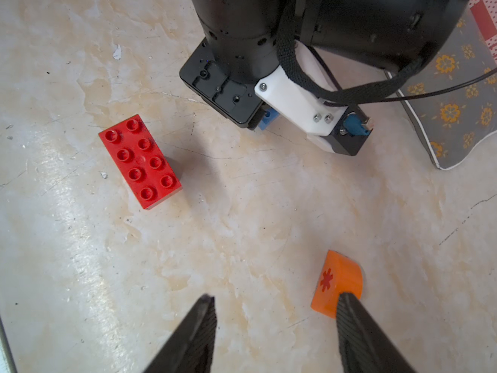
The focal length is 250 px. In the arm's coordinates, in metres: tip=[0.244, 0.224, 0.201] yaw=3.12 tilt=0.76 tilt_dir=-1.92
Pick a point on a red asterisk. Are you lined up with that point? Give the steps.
Red asterisk: pixel (326, 280)
Where the gripper would land if lowered vertically: (223, 265)
Offset right in the picture ≈ 0.112 m
Offset up in the picture ≈ -0.016 m
Picture right, in the arm's axes = (cos(yaw), sin(yaw)) = (cos(3.12), sin(3.12)) = (-1.000, 0.022)
Picture up, in the arm's axes = (-sin(yaw), cos(yaw)) = (-0.022, -1.000)
Move = offset right · picture right + offset up · picture up = 0.112 · (-1.000, 0.022) + (-0.016) · (-0.022, -1.000) = (-0.112, 0.018) m
New position = tip + move = (0.244, 0.224) + (-0.112, 0.018) = (0.132, 0.242) m
Distance to move = √((-0.112)² + 0.018²) = 0.113 m
Lined up (within 0.02 m)? 0.113 ≥ 0.02, so no
